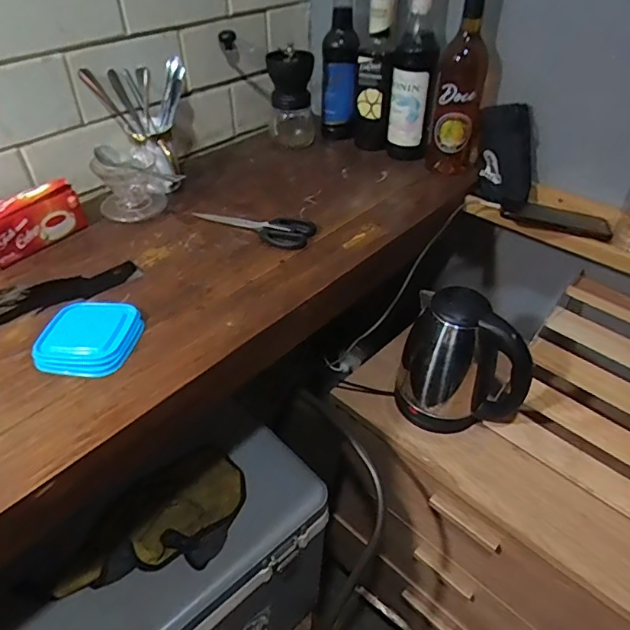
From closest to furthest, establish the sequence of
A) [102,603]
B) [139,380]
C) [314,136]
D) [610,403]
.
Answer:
[139,380] < [102,603] < [610,403] < [314,136]

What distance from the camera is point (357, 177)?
87.2 cm

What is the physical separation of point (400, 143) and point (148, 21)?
17.93 inches

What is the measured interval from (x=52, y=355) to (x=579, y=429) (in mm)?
760

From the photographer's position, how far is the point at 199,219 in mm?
779

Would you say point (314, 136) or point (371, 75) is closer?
point (371, 75)

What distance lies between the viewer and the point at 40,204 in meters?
0.680

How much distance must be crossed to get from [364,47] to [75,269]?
0.606 m

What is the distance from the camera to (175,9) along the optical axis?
78.6 centimetres

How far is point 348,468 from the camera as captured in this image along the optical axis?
1.002 m

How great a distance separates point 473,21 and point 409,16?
120 millimetres

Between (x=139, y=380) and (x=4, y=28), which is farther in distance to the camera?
(x=4, y=28)

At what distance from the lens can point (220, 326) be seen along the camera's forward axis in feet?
1.910

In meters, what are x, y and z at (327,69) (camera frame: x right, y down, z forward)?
(0.023, -0.458, 0.934)

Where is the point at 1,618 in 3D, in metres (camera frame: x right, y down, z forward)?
(-0.370, 0.358, 0.592)

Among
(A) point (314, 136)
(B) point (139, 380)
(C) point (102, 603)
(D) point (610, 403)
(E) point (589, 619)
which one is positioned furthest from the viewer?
(A) point (314, 136)

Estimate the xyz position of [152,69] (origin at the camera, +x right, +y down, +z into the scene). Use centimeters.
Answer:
(-26.0, -39.3, 80.3)

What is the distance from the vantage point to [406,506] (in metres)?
0.924

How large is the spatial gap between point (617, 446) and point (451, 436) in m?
0.247

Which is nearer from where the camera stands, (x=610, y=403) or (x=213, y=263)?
(x=213, y=263)

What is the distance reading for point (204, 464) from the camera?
0.771 meters

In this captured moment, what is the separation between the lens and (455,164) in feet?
2.867

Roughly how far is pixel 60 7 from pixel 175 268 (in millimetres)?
381
